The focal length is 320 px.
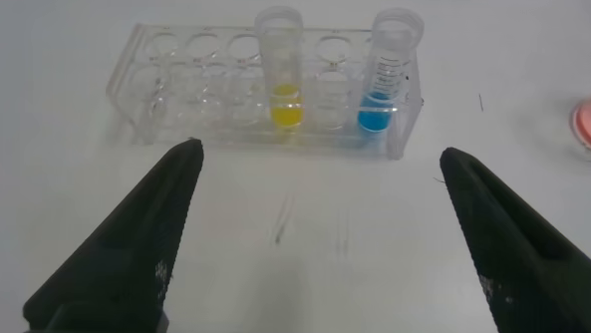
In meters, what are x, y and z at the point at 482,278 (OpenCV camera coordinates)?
(0.054, 0.032, 0.093)

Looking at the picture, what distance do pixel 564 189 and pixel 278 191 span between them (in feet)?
0.789

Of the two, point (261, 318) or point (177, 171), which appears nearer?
point (177, 171)

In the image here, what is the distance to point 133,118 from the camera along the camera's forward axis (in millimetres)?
323

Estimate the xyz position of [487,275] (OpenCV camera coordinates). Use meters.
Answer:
(0.054, 0.031, 0.090)

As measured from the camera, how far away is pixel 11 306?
0.247 m

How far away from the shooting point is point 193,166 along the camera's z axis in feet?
0.354

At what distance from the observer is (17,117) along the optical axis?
13.05 inches

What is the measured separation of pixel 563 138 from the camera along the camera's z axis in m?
0.293

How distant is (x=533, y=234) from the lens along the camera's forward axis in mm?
80

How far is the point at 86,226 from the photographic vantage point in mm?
273

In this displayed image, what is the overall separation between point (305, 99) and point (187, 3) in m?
0.222

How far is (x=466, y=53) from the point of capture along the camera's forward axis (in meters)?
0.345

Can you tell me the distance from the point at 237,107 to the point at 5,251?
0.231 m

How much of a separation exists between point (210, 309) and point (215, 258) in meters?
0.037

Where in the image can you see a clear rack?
[177,85]

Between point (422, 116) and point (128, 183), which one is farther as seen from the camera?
point (422, 116)

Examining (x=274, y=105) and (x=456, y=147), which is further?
(x=456, y=147)
